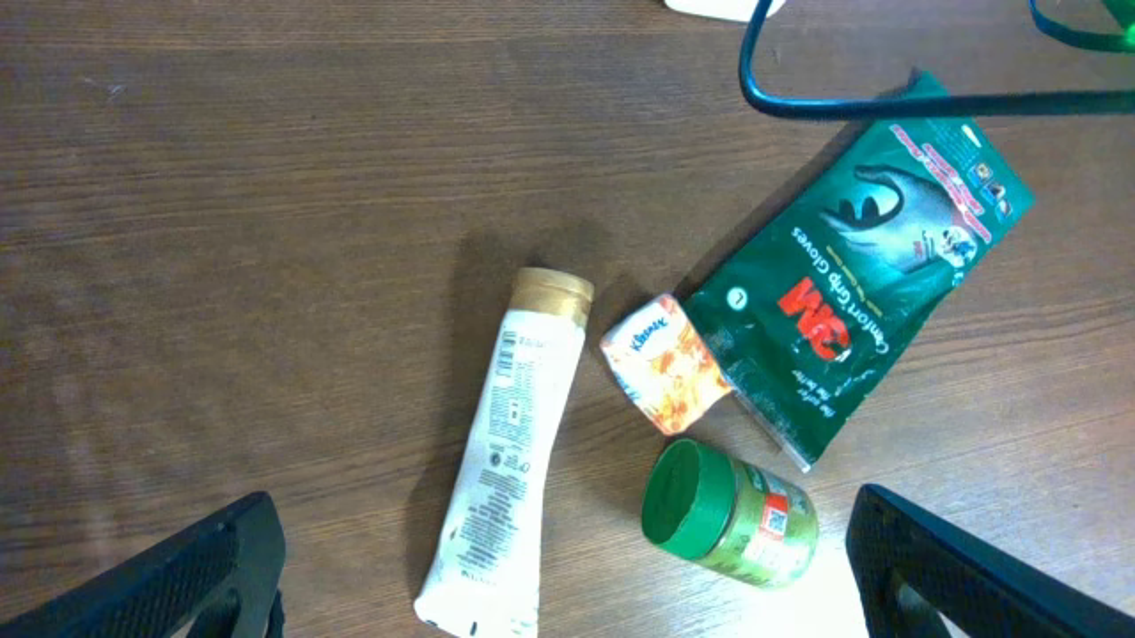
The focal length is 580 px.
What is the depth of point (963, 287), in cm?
45.0
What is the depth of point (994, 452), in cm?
44.2
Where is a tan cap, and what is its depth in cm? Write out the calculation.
Pixel: (550, 291)
Opposite edges: (515, 284), (589, 304)
Size in pixels = √((589 - 515)² + (304 - 284)²) = 77 px
Actual size ≈ 4.3 cm
Distance = focal length · actual size / size in pixels = 580 · 4.3 / 77 = 32.4 cm
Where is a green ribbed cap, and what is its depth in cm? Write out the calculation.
Pixel: (692, 488)
Opposite edges: (668, 550), (709, 448)
Size in pixels = √((709 - 668)² + (550 - 448)²) = 110 px
Actual size ≈ 6.1 cm
Distance = focal length · actual size / size in pixels = 580 · 6.1 / 110 = 32.2 cm
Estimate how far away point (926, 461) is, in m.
0.426
